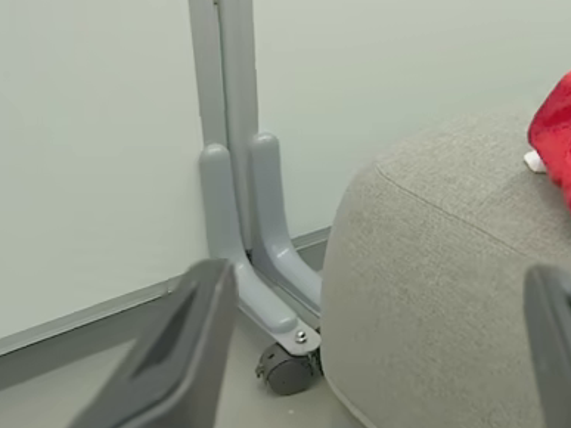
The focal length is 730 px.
(1) What distance is the spot at (x=531, y=77) from the camera at, in centimetres?
Solution: 113.8cm
(2) Which is the closer of the two, the spot at (x=248, y=127) or the spot at (x=46, y=129)?
Solution: The spot at (x=46, y=129)
(3) the spot at (x=536, y=195) vs the spot at (x=313, y=285), which is further away
Solution: The spot at (x=313, y=285)
(4) Range to the spot at (x=554, y=146), in centimetres?
Solution: 46.2cm
(5) Measure the spot at (x=46, y=129) to the spot at (x=531, y=77), straight line. Measure in centimetres.
Solution: 75.1cm
(6) what depth is the spot at (x=351, y=242) at
Measure in centimetres.
Solution: 59.1cm
(7) How far from the spot at (x=313, y=285) is the spot at (x=536, y=195), in centimetres?
Solution: 44.8cm
